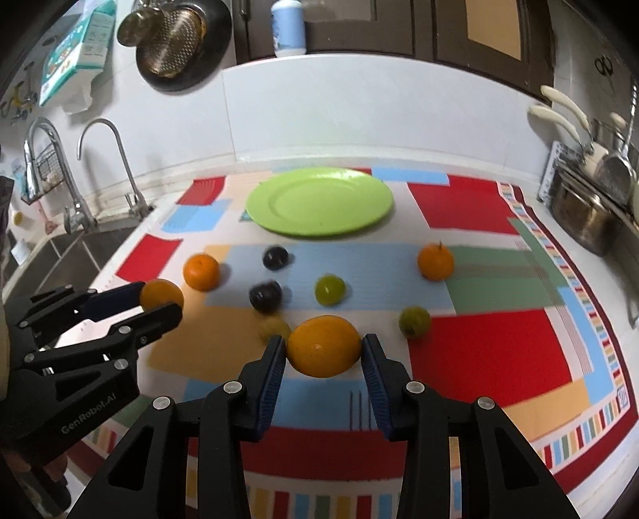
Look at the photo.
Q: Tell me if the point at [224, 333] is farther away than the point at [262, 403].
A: yes
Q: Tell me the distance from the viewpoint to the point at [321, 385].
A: About 17.3 centimeters from the camera.
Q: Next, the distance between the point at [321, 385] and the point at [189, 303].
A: Around 16.4 centimeters, point to point.
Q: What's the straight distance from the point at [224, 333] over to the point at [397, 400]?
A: That's roughly 18.1 centimeters.
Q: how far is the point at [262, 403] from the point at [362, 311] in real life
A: roughly 16.2 centimeters
